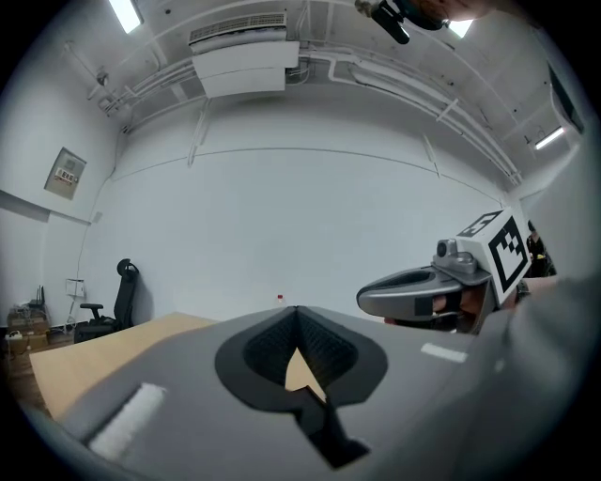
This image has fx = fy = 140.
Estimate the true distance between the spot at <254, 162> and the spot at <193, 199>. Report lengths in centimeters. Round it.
62 centimeters
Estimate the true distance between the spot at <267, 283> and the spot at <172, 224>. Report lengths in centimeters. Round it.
97 centimeters
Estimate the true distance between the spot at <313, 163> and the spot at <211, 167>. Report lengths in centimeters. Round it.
92 centimeters
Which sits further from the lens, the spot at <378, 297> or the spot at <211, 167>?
the spot at <211, 167>
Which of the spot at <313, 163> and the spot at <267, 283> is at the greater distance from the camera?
the spot at <313, 163>
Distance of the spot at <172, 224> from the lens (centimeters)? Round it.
99 centimeters
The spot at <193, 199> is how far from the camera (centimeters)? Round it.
103 centimeters
